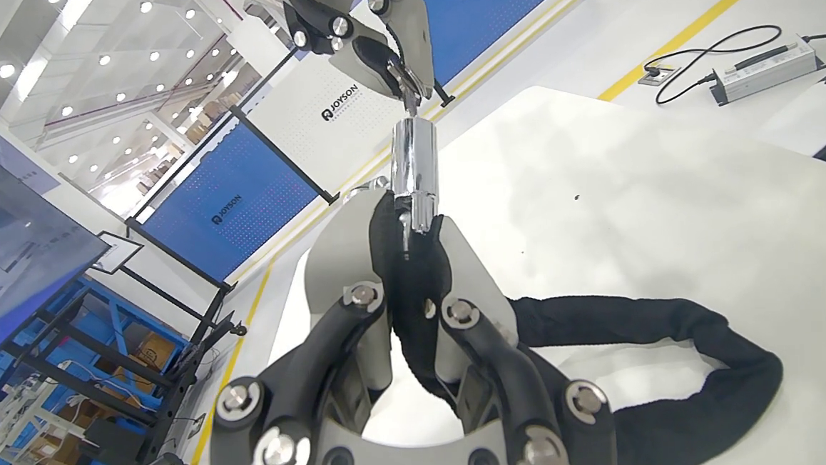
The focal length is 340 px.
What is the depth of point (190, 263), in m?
3.45
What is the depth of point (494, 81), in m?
2.60
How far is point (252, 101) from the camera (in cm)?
296.8
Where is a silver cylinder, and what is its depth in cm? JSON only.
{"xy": [414, 158], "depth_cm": 12.9}
